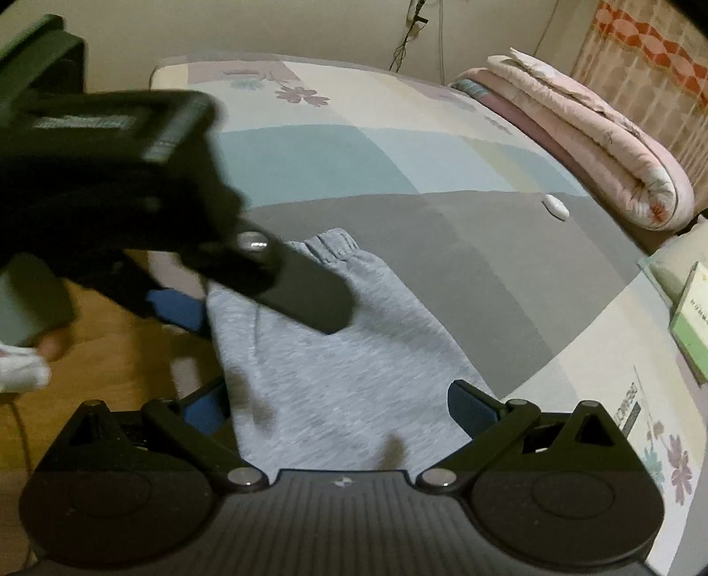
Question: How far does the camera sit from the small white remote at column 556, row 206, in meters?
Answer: 0.462 meters

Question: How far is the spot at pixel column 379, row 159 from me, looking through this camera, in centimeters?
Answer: 39.7 centimeters

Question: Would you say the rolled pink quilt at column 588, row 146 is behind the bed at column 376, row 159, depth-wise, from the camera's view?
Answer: Yes

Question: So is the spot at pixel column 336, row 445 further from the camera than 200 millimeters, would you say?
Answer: No

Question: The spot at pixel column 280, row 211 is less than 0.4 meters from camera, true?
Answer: Yes

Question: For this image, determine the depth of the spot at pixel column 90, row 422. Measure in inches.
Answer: 2.6 inches

